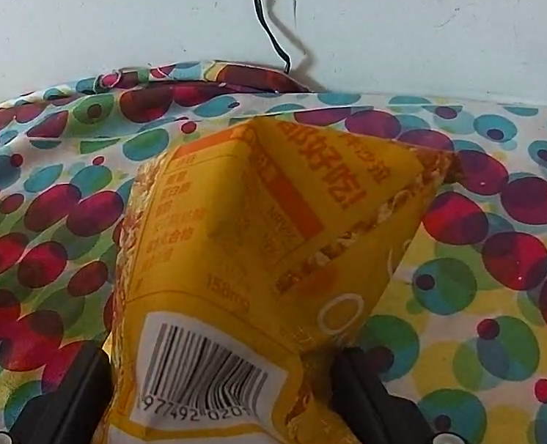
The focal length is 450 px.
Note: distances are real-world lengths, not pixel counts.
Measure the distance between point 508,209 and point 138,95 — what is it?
0.672 ft

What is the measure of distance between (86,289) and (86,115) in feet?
0.393

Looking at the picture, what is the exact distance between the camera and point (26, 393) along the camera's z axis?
0.445 feet

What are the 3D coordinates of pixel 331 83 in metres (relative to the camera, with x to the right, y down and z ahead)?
(0.035, -0.081, 0.255)

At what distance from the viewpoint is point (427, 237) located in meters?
0.169

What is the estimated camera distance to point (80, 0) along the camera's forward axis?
0.234 metres

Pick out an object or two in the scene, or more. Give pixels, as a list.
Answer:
- yellow packet (257, 332)

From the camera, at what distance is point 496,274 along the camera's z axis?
153mm

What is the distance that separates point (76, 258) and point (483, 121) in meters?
0.213

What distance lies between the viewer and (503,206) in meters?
0.175

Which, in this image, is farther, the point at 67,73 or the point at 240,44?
the point at 67,73

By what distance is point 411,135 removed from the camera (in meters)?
0.215

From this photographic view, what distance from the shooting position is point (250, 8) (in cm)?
22.9

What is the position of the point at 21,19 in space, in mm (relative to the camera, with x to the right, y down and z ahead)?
(-163, -139, 245)

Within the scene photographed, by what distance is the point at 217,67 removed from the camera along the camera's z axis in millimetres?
253

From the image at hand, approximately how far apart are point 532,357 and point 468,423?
3.4 cm

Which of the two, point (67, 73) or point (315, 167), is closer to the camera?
point (315, 167)

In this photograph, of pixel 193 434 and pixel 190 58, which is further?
pixel 190 58
